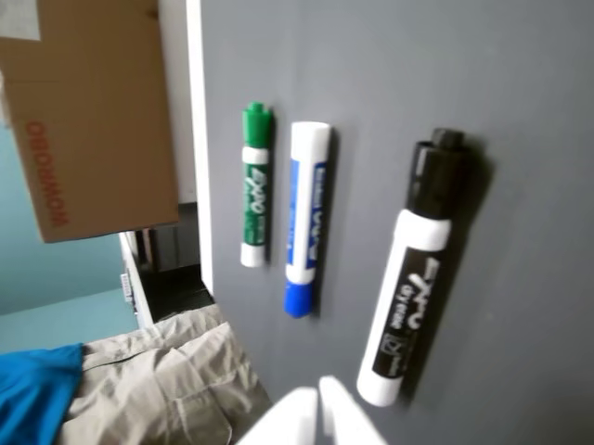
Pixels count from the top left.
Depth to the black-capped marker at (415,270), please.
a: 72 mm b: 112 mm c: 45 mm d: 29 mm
b
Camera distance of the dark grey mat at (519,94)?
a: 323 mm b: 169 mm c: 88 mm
c
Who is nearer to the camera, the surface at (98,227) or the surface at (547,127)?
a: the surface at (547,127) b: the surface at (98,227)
a
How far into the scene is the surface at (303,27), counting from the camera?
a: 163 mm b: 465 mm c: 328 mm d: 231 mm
a
